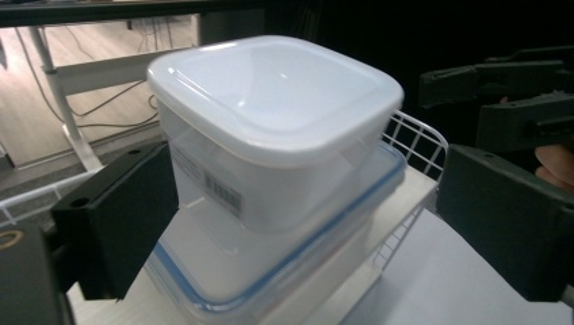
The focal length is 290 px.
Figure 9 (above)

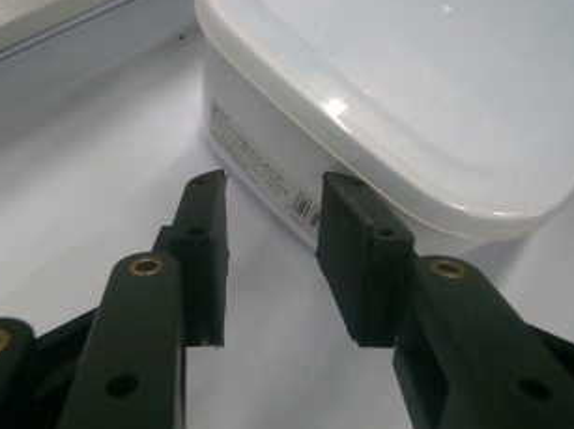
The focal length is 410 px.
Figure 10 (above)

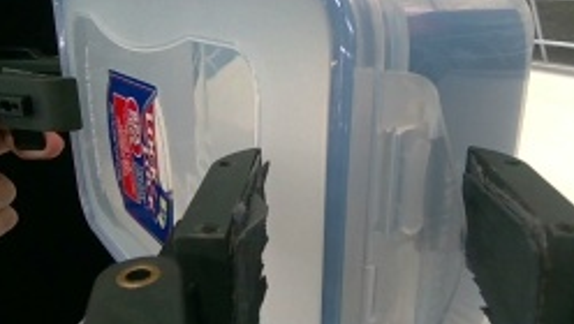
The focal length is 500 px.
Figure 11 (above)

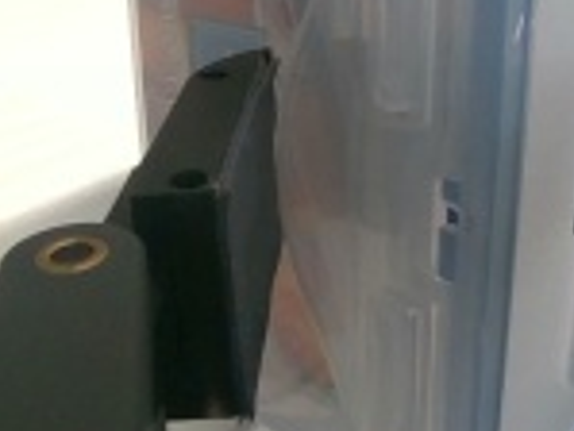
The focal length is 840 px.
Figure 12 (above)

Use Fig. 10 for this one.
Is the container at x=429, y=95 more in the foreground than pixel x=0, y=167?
Yes
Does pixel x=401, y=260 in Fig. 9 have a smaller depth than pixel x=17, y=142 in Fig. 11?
No
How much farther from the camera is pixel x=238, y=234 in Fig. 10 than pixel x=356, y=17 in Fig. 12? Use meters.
0.028m
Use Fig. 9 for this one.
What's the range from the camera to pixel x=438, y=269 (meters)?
0.478m
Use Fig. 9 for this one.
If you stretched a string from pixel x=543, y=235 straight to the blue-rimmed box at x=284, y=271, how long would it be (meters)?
0.113m
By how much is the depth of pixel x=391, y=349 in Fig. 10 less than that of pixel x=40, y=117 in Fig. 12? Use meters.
0.314m
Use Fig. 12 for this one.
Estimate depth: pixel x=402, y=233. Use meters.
0.123m
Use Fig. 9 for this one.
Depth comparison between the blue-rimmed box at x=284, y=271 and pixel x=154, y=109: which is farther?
Pixel x=154, y=109
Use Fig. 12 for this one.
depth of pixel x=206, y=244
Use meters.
0.084m
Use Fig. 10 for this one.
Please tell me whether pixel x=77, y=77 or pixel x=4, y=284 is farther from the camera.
Pixel x=77, y=77
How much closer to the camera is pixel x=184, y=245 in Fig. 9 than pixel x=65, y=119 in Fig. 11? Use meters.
0.090m
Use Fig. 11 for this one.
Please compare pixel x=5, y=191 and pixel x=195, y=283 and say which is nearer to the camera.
Pixel x=195, y=283
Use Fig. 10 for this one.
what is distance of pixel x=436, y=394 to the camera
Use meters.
0.073m
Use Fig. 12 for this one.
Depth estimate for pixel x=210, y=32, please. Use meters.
0.148m
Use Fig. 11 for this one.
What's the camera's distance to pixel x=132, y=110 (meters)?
0.212m
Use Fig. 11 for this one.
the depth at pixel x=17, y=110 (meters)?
0.234m
